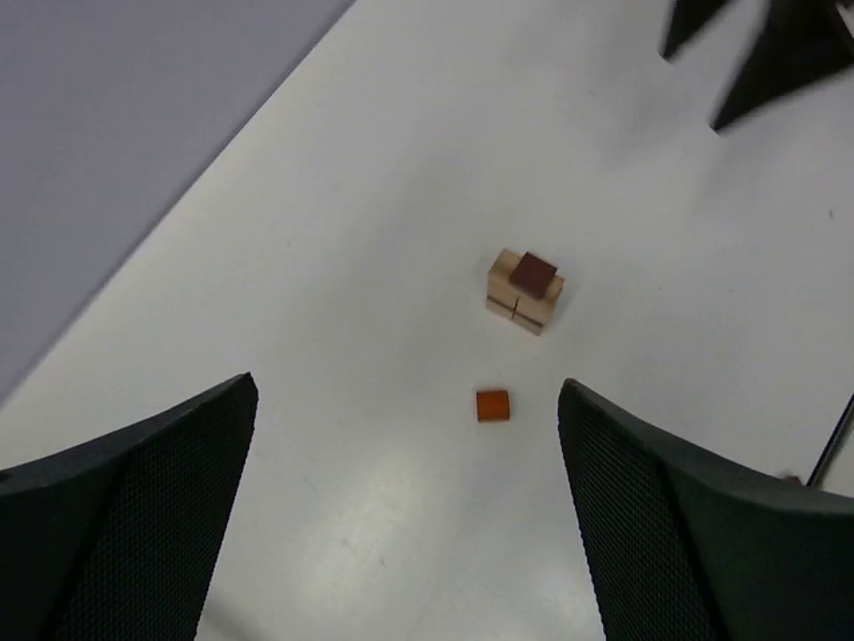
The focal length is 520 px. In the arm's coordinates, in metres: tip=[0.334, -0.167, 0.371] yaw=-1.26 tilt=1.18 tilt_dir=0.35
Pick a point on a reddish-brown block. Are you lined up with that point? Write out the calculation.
Reddish-brown block: at (535, 275)
Spot straight below the gripper: (454, 456)
Offset right in the picture ≈ 0.071 m
Offset up in the picture ≈ 0.140 m
Picture right, in the arm's axes = (cos(yaw), sin(yaw)) = (cos(-1.26), sin(-1.26)) = (0.306, -0.952)
Picture up, in the arm's axes = (-sin(yaw), cos(yaw)) = (0.952, 0.306)
Move = offset right × picture right + offset up × picture up = 0.071 × (0.306, -0.952) + 0.140 × (0.952, 0.306) = (0.155, -0.025) m
Goal = tip + move = (0.334, -0.167) + (0.155, -0.025) = (0.489, -0.192) m
Length of the move = √(0.155² + (-0.025)²) = 0.157 m
Lined up (within 0.02 m)? 0.157 ≥ 0.02, so no
